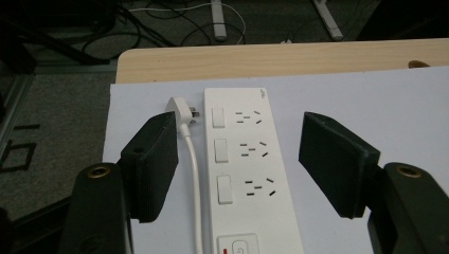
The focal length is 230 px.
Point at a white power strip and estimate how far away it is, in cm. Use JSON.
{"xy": [253, 217], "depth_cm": 22.3}
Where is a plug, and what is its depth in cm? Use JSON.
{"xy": [185, 112], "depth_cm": 26.9}
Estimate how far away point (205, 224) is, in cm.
23.4
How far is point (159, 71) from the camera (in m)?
0.369
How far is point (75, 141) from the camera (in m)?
0.947
